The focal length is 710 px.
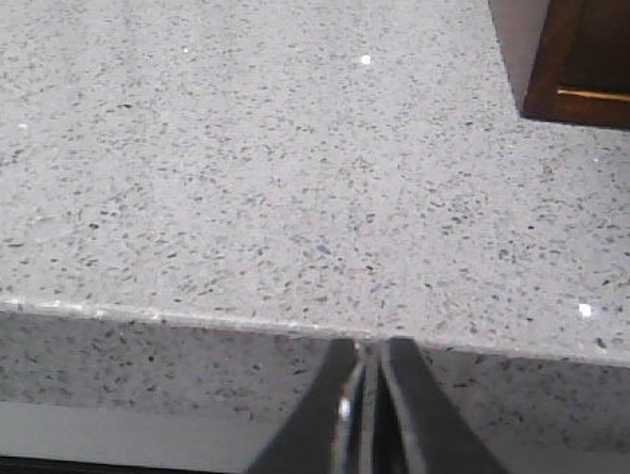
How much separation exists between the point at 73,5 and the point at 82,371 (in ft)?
0.660

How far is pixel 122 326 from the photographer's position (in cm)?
19.2

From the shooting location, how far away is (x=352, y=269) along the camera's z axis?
0.204m

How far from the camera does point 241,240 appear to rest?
0.212 meters

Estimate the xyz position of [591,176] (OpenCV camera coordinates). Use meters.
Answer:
(0.097, -0.021, 0.243)

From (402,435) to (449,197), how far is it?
0.155m

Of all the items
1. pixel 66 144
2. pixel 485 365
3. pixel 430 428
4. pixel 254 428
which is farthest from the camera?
pixel 66 144

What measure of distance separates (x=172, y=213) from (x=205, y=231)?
1.4 cm

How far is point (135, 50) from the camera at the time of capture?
0.993ft

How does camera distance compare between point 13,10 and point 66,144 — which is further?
point 13,10

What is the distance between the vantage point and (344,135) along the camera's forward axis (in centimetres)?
25.8

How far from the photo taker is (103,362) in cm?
20.1

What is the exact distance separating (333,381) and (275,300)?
9.8 centimetres

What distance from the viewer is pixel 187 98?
0.274 m

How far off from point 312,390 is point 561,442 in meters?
0.132

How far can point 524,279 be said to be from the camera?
203 mm

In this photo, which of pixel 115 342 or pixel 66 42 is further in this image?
pixel 66 42

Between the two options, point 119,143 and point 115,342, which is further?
point 119,143

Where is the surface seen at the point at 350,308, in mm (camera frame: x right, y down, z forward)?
(10, 19, 193)

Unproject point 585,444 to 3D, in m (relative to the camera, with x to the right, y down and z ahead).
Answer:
(0.076, 0.058, 0.201)

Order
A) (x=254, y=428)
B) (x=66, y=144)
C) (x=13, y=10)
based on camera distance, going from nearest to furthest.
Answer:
(x=254, y=428) < (x=66, y=144) < (x=13, y=10)

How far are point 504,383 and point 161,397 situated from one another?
94 millimetres

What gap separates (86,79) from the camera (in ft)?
0.922
